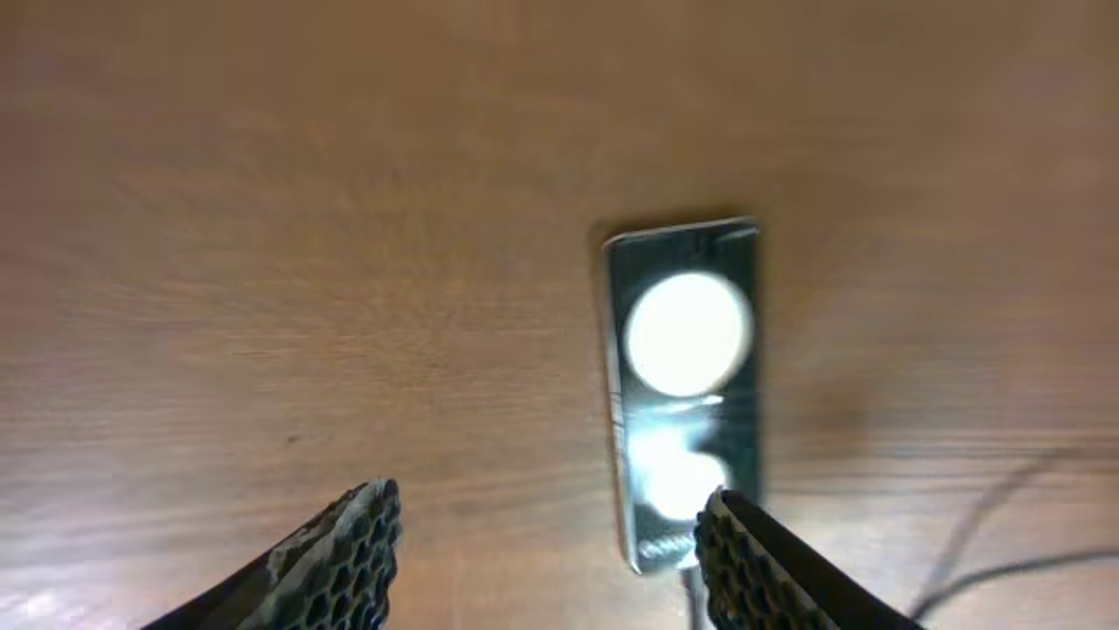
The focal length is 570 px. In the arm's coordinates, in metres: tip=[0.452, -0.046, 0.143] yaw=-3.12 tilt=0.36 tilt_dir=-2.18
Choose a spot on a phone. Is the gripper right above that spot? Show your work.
Phone: at (688, 394)
Spot straight below the gripper: (480, 340)
Error right in the image: about 0.091 m
Error up in the image: about -0.027 m
Image right, in the arm's axes = (cos(yaw), sin(yaw)) = (cos(-3.12), sin(-3.12)) = (-1.000, -0.022)
Image up, in the arm's axes = (-sin(yaw), cos(yaw)) = (0.022, -1.000)
Move = error right * image right + error up * image up = 0.091 * (-1.000, -0.022) + (-0.027) * (0.022, -1.000) = (-0.092, 0.025) m
Goal = tip + move = (0.452, -0.046) + (-0.092, 0.025) = (0.360, -0.021) m
Distance to move = sqrt((-0.092)^2 + 0.025^2) = 0.095 m
Lined up (within 0.02 m)? 0.095 >= 0.02, so no
